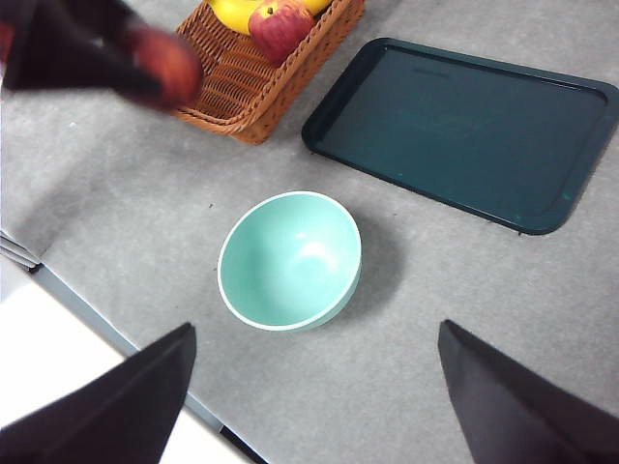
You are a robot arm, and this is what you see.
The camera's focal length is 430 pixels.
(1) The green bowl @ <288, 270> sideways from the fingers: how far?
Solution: 2.6 cm left.
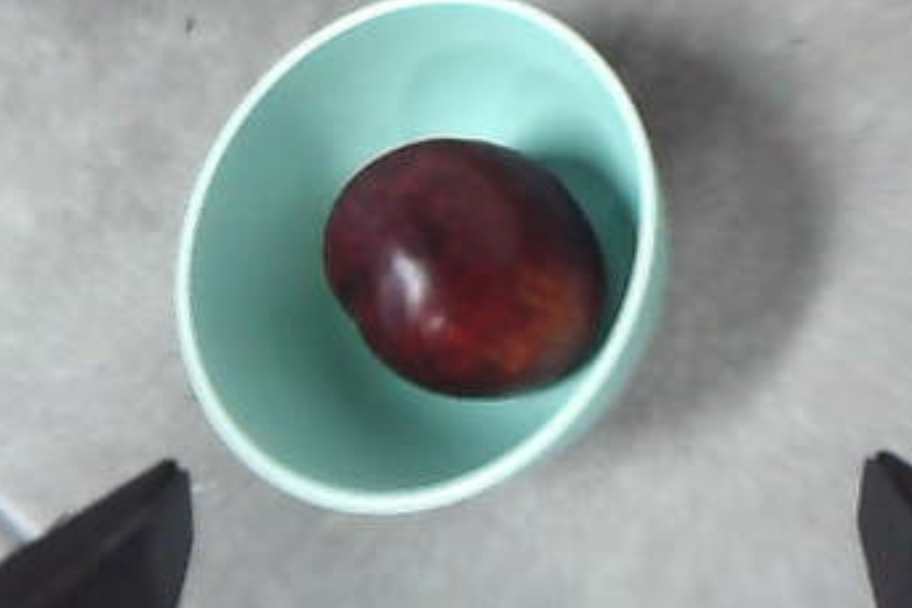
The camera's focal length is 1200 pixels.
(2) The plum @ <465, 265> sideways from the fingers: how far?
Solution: 1.4 cm left.
